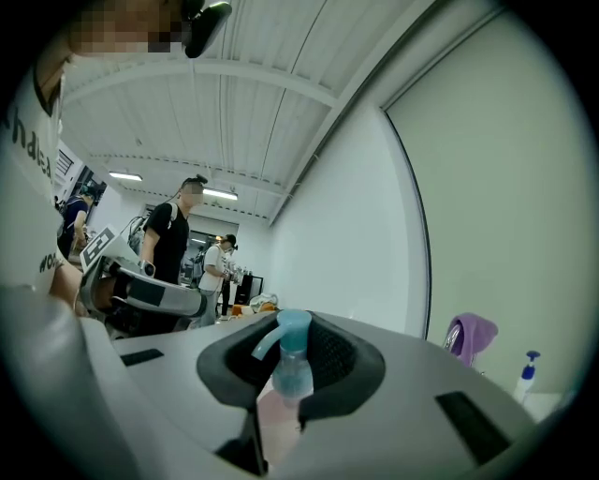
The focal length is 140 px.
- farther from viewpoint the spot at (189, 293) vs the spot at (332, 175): the spot at (332, 175)
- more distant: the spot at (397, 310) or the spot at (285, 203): the spot at (285, 203)
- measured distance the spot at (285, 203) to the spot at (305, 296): 2.47 metres
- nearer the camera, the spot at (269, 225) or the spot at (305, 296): the spot at (305, 296)
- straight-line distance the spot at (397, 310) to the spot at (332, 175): 1.22 metres
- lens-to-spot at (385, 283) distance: 0.55 metres
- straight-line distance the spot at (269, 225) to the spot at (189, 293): 4.34 metres
